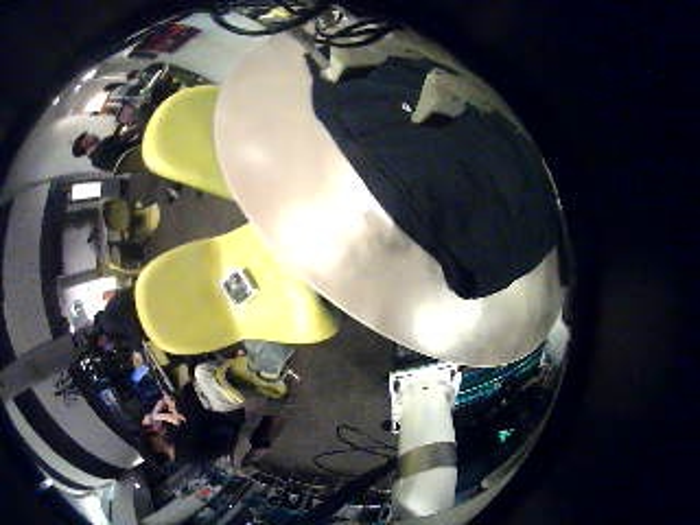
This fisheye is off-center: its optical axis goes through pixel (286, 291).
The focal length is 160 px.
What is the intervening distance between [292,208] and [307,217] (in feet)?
0.080

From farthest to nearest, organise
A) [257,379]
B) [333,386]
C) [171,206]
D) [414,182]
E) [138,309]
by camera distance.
[171,206] > [257,379] > [333,386] > [138,309] > [414,182]

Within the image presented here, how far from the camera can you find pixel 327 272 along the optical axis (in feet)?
0.640

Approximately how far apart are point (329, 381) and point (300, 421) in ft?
2.337

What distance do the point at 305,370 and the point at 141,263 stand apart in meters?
3.318

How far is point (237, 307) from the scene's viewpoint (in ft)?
2.450

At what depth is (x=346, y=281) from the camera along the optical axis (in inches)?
7.32

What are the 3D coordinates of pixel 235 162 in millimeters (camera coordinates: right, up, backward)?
(-81, 209, -216)

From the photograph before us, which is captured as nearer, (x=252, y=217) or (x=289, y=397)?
(x=252, y=217)

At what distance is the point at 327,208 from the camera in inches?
6.92

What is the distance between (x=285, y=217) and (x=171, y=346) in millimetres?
628

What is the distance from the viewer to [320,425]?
1.303 m

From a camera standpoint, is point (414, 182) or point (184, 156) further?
point (184, 156)

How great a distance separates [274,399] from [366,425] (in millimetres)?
885

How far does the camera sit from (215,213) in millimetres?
1337

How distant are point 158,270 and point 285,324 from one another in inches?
20.83

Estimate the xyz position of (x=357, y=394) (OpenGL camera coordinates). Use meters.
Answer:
(0.560, -0.799, -1.064)

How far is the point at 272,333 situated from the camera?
26.25 inches

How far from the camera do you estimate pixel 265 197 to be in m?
0.208

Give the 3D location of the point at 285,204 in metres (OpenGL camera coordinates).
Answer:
(0.001, 0.113, -0.198)

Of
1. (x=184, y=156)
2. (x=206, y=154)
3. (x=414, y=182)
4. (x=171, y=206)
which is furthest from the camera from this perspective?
(x=171, y=206)

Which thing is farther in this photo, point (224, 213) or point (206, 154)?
point (224, 213)

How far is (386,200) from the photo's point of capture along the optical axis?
0.459 ft
